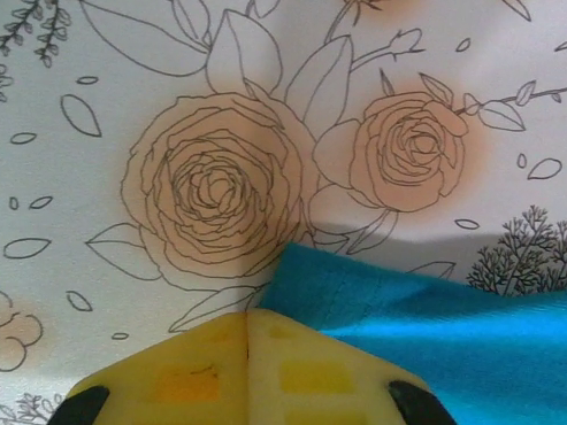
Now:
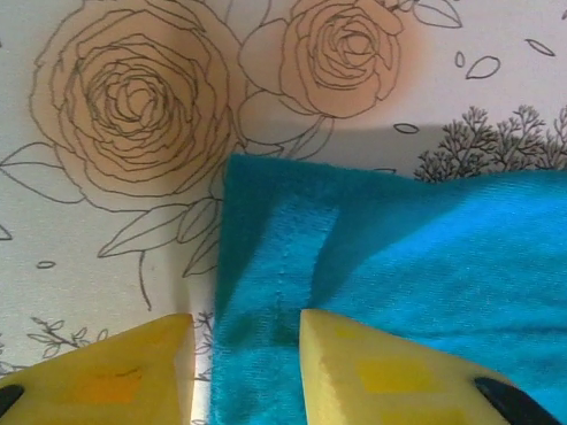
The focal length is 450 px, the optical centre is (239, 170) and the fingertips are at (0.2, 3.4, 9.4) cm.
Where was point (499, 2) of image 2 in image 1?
[562, 108]
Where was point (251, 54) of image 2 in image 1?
[324, 150]
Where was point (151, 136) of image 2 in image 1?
[227, 222]
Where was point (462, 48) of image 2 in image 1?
[525, 150]
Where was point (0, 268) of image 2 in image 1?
[79, 336]
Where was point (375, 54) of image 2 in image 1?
[440, 154]
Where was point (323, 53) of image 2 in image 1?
[392, 151]
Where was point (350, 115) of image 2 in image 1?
[413, 209]
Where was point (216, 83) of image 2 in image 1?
[291, 176]
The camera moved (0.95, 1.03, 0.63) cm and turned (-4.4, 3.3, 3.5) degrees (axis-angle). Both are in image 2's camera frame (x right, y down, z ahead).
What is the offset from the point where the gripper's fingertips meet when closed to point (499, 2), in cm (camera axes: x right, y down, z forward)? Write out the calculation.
Match in image 1: (562, 108)
Lens distortion: small
Corrected for the turn = (562, 108) rotated by (4.4, -3.3, -3.5) degrees = (523, 57)
Parallax in y = 57 - 2 = 55 px
Pixels from centre = 57 - 170 = -113 px
Depth = (focal length * move down - pixels from centre * move ahead) / parallax = (450 * 1.03 - (-113) * 0.63) / 55 = (463.5 - (-71.19)) / 55 = 534.69 / 55 = 9.7 cm
Right of the camera = (x - centre x) * depth / focal length = (499 - 239) * 9.7 / 450 = 5.6 cm
Down from the camera = (y - centre y) * depth / focal length = (2 - 170) * 9.7 / 450 = -3.6 cm
Offset = (right, down, depth) - fingertips = (5.6, -3.6, 9.7) - (0.2, 3.4, 9.4) = (5.4, -7.0, 0.3) cm
Between the fingers? no
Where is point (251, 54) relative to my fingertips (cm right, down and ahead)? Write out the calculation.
Match in image 1: (324, 150)
Lens distortion: small
Corrected for the turn = (324, 150) rotated by (4.4, -3.3, -3.5) degrees = (295, 111)
Parallax in y = 111 - 54 = 57 px
Pixels from centre = 111 - 170 = -59 px
Depth = (focal length * move down - pixels from centre * move ahead) / parallax = (450 * 1.03 - (-59) * 0.63) / 57 = (463.5 - (-37.17)) / 57 = 500.67 / 57 = 8.8 cm
Right of the camera = (x - centre x) * depth / focal length = (251 - 239) * 8.8 / 450 = 0.2 cm
Down from the camera = (y - centre y) * depth / focal length = (54 - 170) * 8.8 / 450 = -2.3 cm
Offset = (right, down, depth) - fingertips = (0.2, -2.3, 8.8) - (0.2, 3.4, 9.4) = (0.0, -5.7, -0.6) cm
Between the fingers? no
